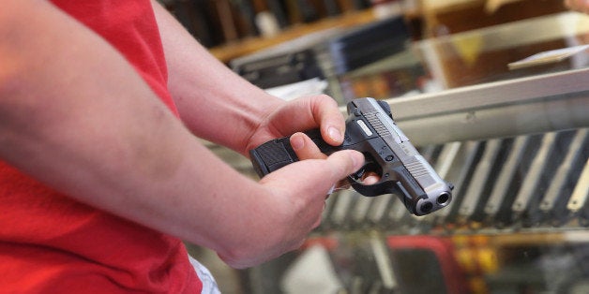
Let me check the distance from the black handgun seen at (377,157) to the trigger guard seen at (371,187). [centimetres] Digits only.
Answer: 3.6
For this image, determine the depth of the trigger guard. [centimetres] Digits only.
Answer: 99.8
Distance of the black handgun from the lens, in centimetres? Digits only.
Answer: 102.2
